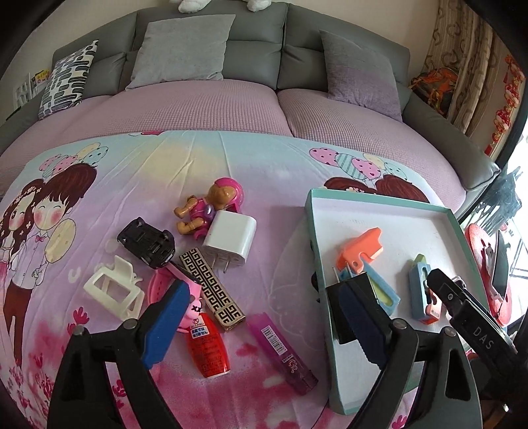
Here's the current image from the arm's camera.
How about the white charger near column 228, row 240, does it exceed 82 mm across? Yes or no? no
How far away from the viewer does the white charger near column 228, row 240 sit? In this image, the depth of the white charger near column 228, row 240 is roughly 18.1 cm.
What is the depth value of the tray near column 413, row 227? In camera coordinates, the tray near column 413, row 227 has a depth of 25.0 cm.
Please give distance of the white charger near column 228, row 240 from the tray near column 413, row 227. From the white charger near column 228, row 240 to the tray near column 413, row 227 it is 27.2 cm.
